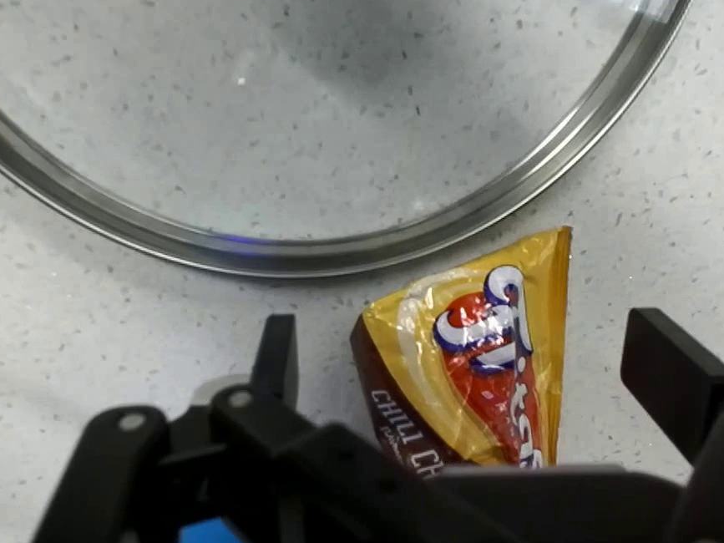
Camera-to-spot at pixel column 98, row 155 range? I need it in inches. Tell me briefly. Maybe 9 inches.
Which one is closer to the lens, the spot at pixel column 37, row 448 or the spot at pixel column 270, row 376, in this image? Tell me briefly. The spot at pixel column 270, row 376 is closest.
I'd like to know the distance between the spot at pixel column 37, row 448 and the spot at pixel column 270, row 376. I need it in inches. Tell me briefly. Best guess: 8 inches.
